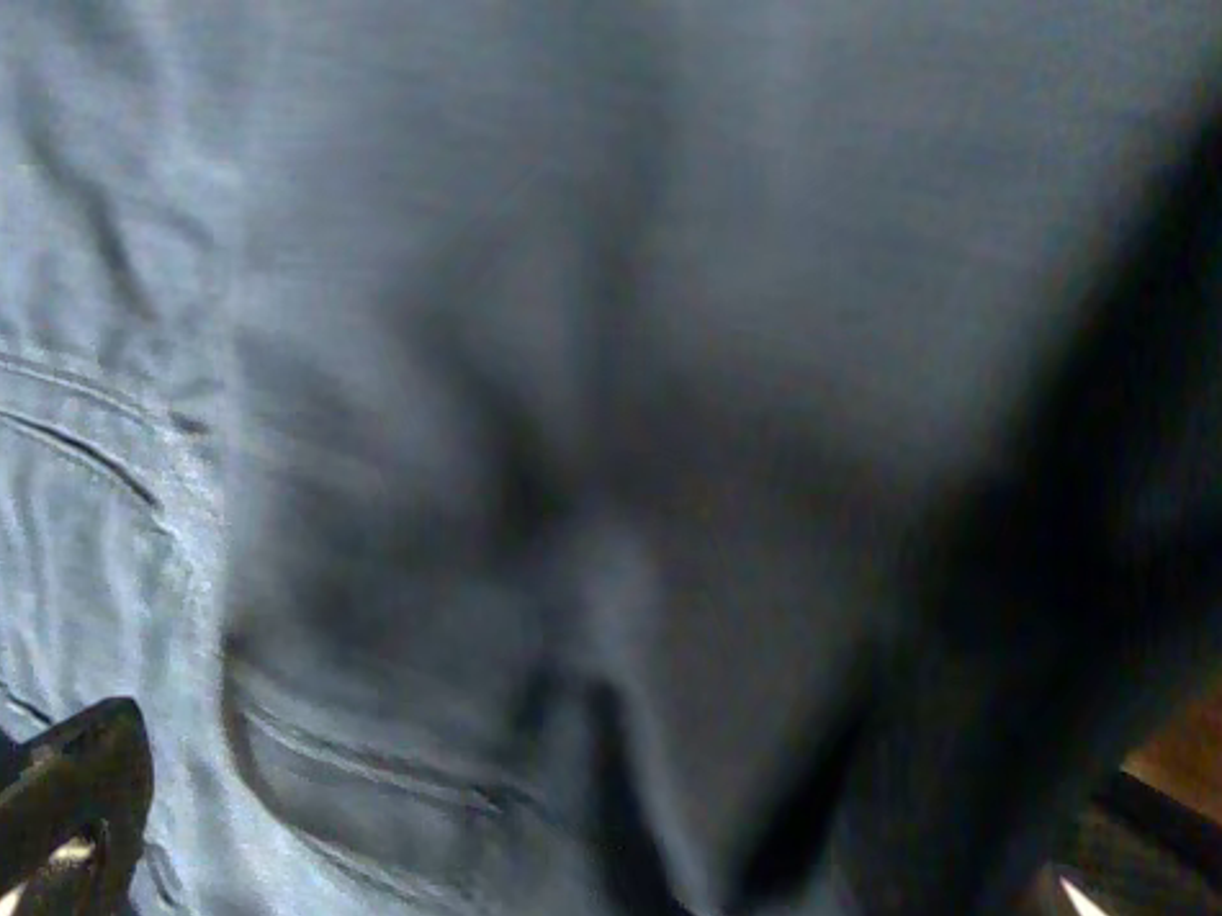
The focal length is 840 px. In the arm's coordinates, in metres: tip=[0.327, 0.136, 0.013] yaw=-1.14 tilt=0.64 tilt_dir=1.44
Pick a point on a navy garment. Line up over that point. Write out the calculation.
Navy garment: at (636, 410)
Where the gripper would land: (625, 699)
Gap right in the image ≈ 0.001 m
Gap up in the image ≈ 0.040 m
Image right, in the arm's axes = (cos(yaw), sin(yaw)) = (cos(-1.14), sin(-1.14)) = (0.418, -0.909)
Image up, in the arm's axes = (-sin(yaw), cos(yaw)) = (0.909, 0.418)
Move = gap right × image right + gap up × image up = 0.001 × (0.418, -0.909) + 0.040 × (0.909, 0.418) = (0.037, 0.016) m
New position = tip + move = (0.327, 0.136) + (0.037, 0.016) = (0.364, 0.152) m
Distance to move = √(0.037² + 0.016²) = 0.040 m
Lined up to begin with (within 0.02 m)? 0.040 ≥ 0.02, so no
